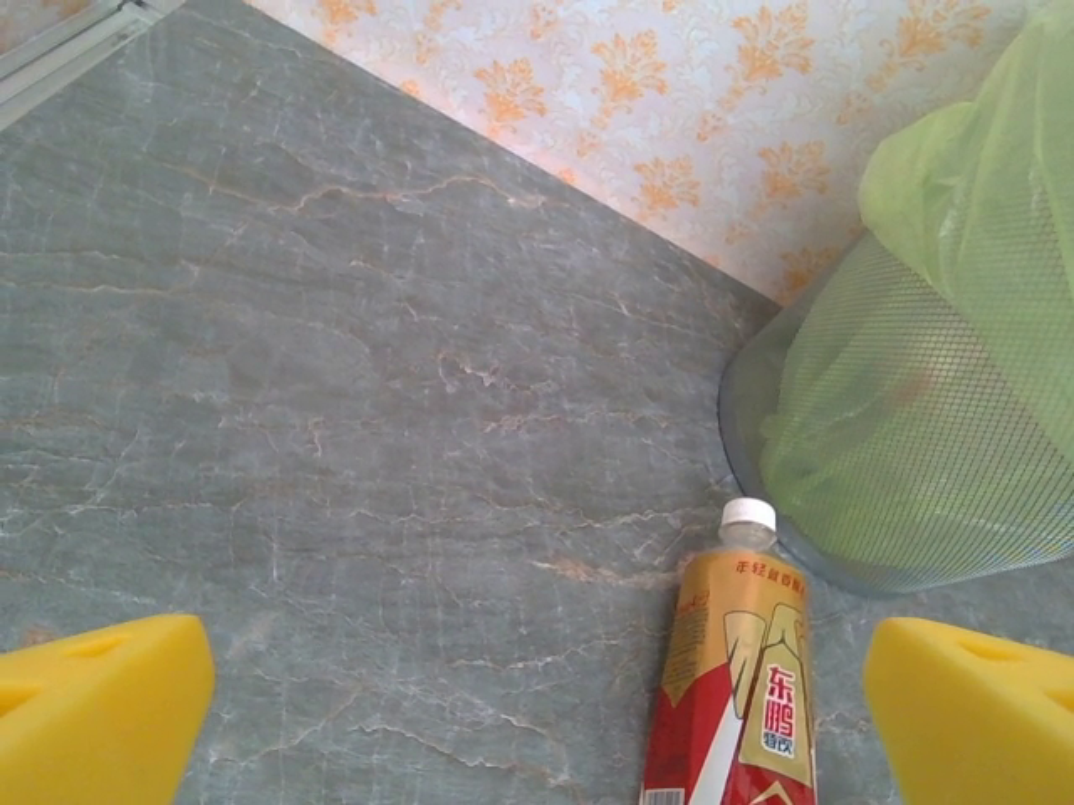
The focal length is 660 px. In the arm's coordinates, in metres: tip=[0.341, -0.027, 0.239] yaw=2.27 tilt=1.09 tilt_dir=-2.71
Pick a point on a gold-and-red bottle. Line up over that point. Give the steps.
Gold-and-red bottle: at (734, 680)
Going straight down, the gripper lands at: (299, 764)
Gap right in the image ≈ 0.178 m
Gap up in the image ≈ 0.035 m
Image right, in the arm's axes = (cos(yaw), sin(yaw)) = (cos(2.27), sin(2.27)) = (-0.644, 0.765)
Image up, in the arm's axes = (-sin(yaw), cos(yaw)) = (-0.765, -0.644)
Move = gap right × image right + gap up × image up = 0.178 × (-0.644, 0.765) + 0.035 × (-0.765, -0.644) = (-0.141, 0.114) m
Target = tip + move = (0.341, -0.027) + (-0.141, 0.114) = (0.200, 0.087) m
Length of the move = √((-0.141)² + 0.114²) = 0.181 m
Lined up to begin with (within 0.02 m)? 0.181 ≥ 0.02, so no
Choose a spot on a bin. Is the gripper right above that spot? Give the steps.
Bin: at (940, 420)
Going straight down, the gripper lands at: (299, 764)
Gap right in the image ≈ 0.258 m
Gap up in the image ≈ 0.145 m
Image right, in the arm's axes = (cos(yaw), sin(yaw)) = (cos(2.27), sin(2.27)) = (-0.644, 0.765)
Image up, in the arm's axes = (-sin(yaw), cos(yaw)) = (-0.765, -0.644)
Move = gap right × image right + gap up × image up = 0.258 × (-0.644, 0.765) + 0.145 × (-0.765, -0.644) = (-0.277, 0.104) m
Target = tip + move = (0.341, -0.027) + (-0.277, 0.104) = (0.064, 0.077) m
Length of the move = √((-0.277)² + 0.104²) = 0.296 m
Lined up (within 0.02 m)? 0.296 ≥ 0.02, so no
